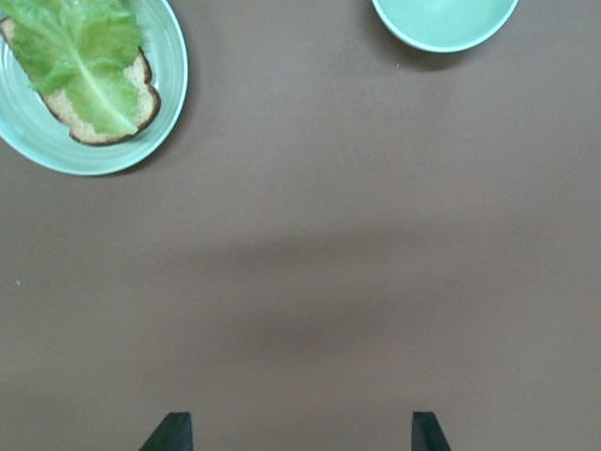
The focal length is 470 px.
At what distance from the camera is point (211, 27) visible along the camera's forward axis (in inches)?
18.08

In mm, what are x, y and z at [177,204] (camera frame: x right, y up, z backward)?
(-124, 20, -485)

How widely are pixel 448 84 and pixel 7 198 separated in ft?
1.491

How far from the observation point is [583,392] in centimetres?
50.1

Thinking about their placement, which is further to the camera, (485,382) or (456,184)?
(485,382)

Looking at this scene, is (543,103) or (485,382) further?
(485,382)

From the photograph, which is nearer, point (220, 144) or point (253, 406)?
point (220, 144)

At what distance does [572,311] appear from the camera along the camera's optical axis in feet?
1.597

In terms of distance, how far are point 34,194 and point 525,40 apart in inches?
20.03

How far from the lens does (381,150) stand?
0.469 metres

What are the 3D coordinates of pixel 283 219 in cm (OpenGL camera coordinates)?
(-1.7, 0.6, -48.3)

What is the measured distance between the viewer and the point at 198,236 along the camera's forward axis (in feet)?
1.606

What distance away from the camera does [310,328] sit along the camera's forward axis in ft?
1.637

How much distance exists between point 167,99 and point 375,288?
0.279 m

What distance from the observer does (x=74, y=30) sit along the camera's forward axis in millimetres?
433

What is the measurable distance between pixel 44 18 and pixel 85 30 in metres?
0.038

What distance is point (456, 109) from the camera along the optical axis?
18.12 inches

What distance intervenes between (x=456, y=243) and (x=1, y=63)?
1.552ft

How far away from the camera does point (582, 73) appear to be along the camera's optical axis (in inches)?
17.71

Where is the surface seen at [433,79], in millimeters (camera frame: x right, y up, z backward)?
(130, 142, -457)

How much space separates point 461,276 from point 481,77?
20.0cm
